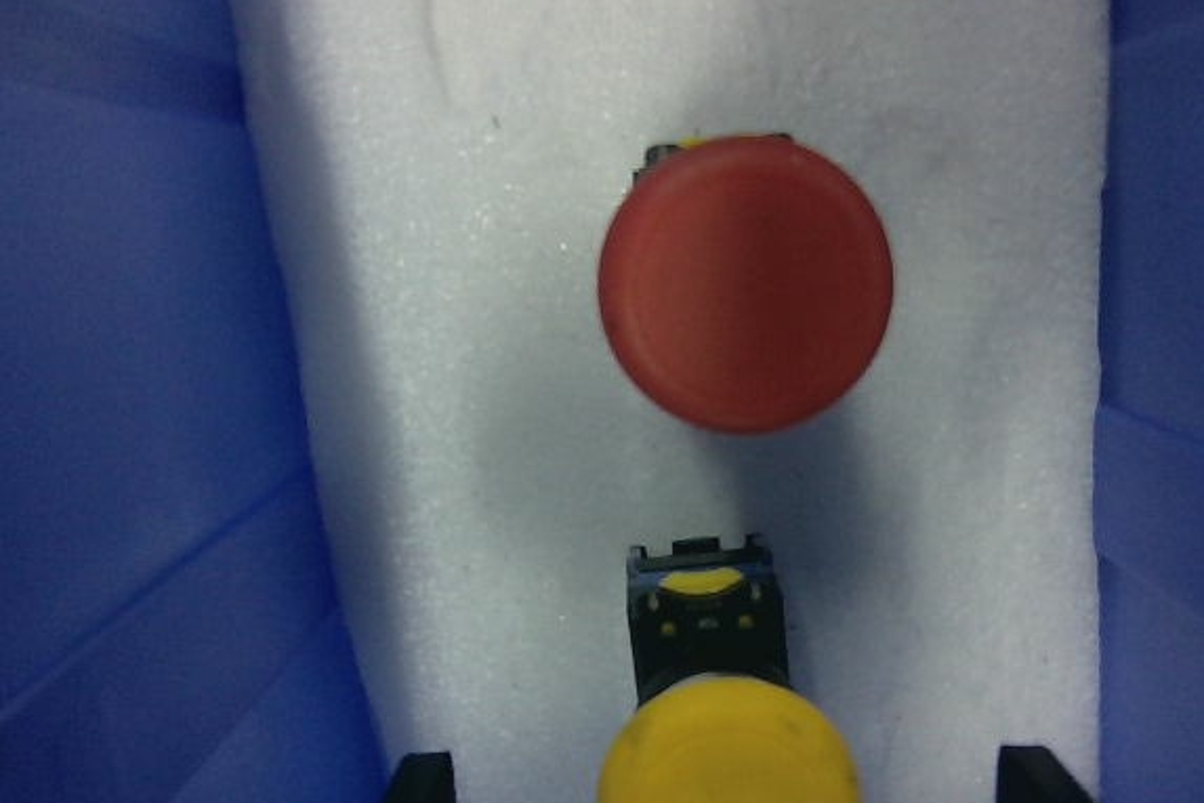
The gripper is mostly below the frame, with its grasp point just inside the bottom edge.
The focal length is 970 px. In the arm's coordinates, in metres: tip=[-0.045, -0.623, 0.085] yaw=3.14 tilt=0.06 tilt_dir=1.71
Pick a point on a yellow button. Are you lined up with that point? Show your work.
Yellow button: pixel (725, 799)
Spot straight below the gripper: (719, 784)
Error right in the picture: about 0.000 m
Error up in the picture: about 0.009 m
Picture right, in the arm's axes = (cos(yaw), sin(yaw)) = (cos(3.14), sin(3.14)) = (-1.000, 0.002)
Picture up, in the arm's axes = (-sin(yaw), cos(yaw)) = (-0.002, -1.000)
Move = error right * picture right + error up * picture up = 0.000 * (-1.000, 0.002) + 0.009 * (-0.002, -1.000) = (0.000, -0.009) m
Goal = tip + move = (-0.045, -0.623) + (0.000, -0.009) = (-0.045, -0.632) m
Length of the move = sqrt(0.000^2 + (-0.009)^2) = 0.009 m
Lined up (within 0.02 m)? 0.009 < 0.02, so yes
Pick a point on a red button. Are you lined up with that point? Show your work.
Red button: pixel (742, 310)
Spot straight below the gripper: (719, 784)
Error right in the picture: about 0.002 m
Error up in the picture: about 0.078 m
Picture right, in the arm's axes = (cos(yaw), sin(yaw)) = (cos(3.14), sin(3.14)) = (-1.000, 0.002)
Picture up, in the arm's axes = (-sin(yaw), cos(yaw)) = (-0.002, -1.000)
Move = error right * picture right + error up * picture up = 0.002 * (-1.000, 0.002) + 0.078 * (-0.002, -1.000) = (-0.002, -0.078) m
Goal = tip + move = (-0.045, -0.623) + (-0.002, -0.078) = (-0.047, -0.701) m
Length of the move = sqrt((-0.002)^2 + (-0.078)^2) = 0.078 m
Lined up (within 0.02 m)? 0.078 >= 0.02, so no
